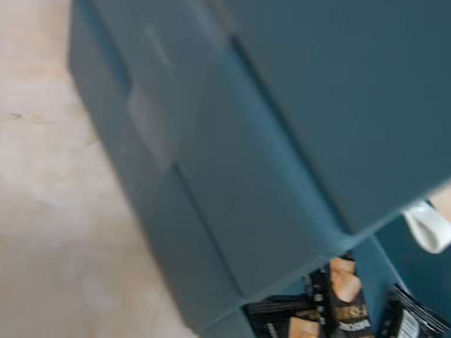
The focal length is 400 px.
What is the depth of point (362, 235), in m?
0.12
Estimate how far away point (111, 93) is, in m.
0.23
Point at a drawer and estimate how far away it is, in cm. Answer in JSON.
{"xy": [206, 295], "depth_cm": 21.4}
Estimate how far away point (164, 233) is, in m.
0.24
